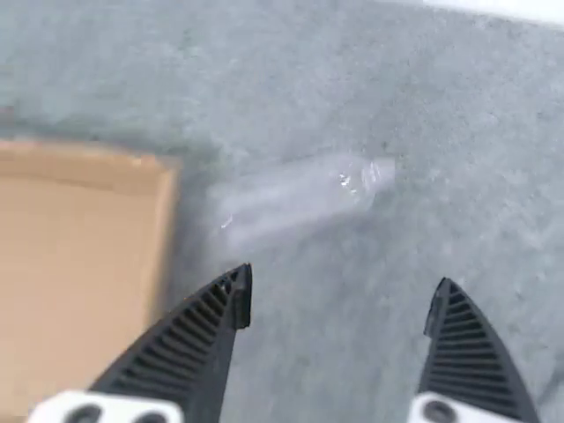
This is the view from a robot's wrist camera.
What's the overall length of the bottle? 12.8 cm
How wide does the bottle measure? 4.6 cm
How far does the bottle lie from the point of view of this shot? 24.6 cm
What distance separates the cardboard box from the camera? 23.1 cm
